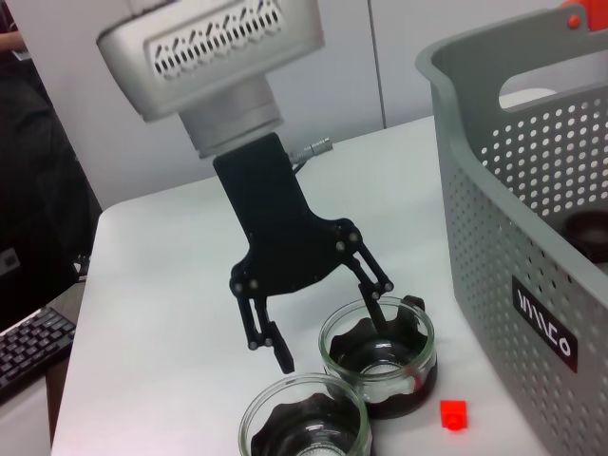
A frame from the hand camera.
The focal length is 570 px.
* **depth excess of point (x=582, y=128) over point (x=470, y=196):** 4 in.
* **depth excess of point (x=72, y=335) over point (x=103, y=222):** 4 in.
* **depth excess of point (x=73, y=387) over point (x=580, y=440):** 8 in.
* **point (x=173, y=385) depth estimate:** 18 in.
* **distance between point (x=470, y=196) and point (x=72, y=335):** 26 in.
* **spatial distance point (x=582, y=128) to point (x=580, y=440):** 10 in.
